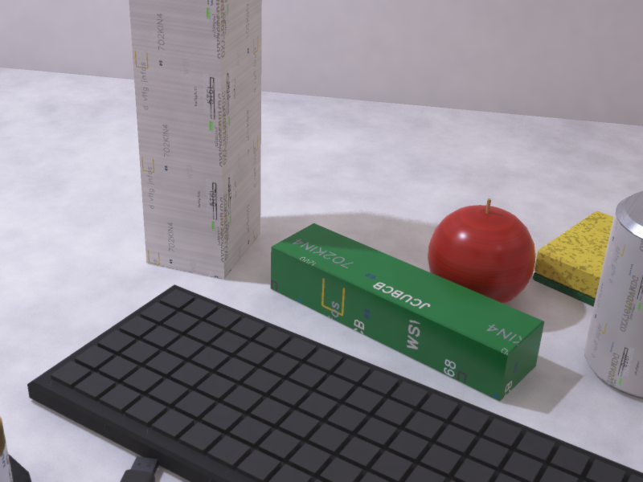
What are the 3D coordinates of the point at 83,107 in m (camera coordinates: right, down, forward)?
(-0.241, -0.136, 0.922)

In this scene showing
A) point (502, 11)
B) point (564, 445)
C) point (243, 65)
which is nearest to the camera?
point (564, 445)

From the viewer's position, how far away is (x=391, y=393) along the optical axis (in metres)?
0.525

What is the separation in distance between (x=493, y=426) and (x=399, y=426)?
0.052m

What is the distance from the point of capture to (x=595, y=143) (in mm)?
892

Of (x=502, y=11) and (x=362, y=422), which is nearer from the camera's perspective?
(x=362, y=422)

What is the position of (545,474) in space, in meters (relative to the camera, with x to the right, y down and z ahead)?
(0.115, 0.120, 0.468)

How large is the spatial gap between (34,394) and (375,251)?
0.784 feet

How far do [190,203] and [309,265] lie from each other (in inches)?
3.72

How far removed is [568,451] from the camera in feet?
1.587

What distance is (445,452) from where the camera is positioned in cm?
47.9

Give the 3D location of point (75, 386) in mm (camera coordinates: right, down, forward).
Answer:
(-141, 83, 520)

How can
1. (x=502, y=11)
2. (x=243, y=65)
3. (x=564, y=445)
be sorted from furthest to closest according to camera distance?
(x=502, y=11)
(x=243, y=65)
(x=564, y=445)

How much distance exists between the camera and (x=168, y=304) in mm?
591

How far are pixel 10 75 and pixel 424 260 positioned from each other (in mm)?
556

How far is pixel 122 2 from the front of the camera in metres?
0.956

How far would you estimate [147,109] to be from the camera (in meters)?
0.603

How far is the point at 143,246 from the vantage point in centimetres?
68.7

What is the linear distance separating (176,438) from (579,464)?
0.213 m

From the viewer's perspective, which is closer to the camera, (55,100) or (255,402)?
(255,402)

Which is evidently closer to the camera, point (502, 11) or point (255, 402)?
point (255, 402)

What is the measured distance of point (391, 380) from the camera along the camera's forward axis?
53.1 cm

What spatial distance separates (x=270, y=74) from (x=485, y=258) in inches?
17.88
